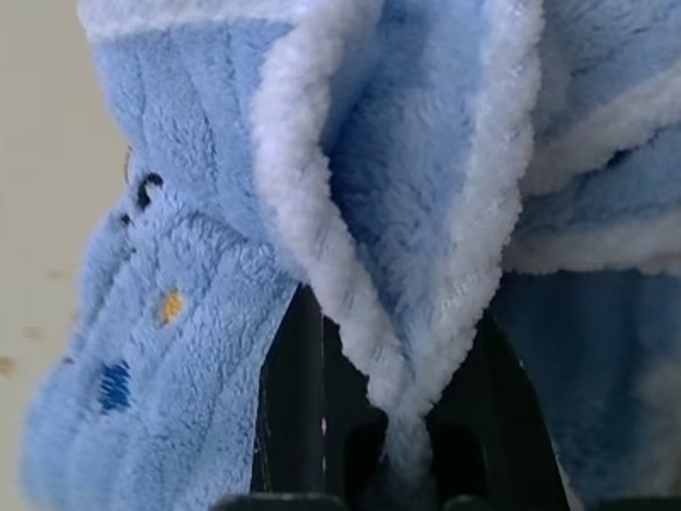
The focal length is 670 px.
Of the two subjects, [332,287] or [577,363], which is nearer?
[332,287]

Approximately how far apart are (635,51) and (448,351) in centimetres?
6.0

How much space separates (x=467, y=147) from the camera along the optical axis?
3.50 inches

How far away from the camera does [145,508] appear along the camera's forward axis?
0.390 feet

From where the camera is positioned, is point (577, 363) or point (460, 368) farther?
point (577, 363)

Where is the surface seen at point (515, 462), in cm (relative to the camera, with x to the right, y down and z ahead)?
(2.0, 2.3, 7.8)

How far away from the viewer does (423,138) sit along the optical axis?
94mm

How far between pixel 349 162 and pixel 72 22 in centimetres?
14.7

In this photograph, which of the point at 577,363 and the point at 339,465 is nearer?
the point at 339,465

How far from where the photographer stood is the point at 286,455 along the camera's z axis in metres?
0.08

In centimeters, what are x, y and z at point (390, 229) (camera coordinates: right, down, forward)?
(0.7, -0.4, 9.5)

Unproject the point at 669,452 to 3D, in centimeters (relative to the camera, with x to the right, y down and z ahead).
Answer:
(6.0, 3.5, 12.5)

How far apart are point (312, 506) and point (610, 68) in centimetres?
8.2

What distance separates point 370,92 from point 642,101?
4.3 cm

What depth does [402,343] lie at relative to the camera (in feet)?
0.29

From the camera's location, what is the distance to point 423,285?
89 mm

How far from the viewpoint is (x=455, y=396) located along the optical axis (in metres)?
0.09

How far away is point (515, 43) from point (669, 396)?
0.241 feet

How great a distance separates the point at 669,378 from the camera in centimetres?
12.3

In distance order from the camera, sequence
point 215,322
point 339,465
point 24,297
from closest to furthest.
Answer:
1. point 339,465
2. point 215,322
3. point 24,297

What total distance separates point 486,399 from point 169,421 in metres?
0.06

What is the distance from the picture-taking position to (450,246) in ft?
0.29

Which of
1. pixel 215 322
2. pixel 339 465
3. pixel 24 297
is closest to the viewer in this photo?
pixel 339 465
